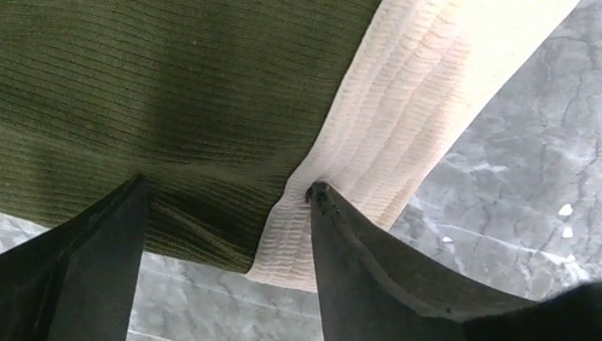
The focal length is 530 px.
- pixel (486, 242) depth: 7.0 inches
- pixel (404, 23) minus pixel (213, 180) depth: -1.1 inches
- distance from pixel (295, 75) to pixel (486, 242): 3.7 inches
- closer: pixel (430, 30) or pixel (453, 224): Pixel (430, 30)
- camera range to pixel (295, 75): 4.8 inches
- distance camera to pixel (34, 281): 3.0 inches
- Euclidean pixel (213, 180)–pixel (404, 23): 2.5 inches
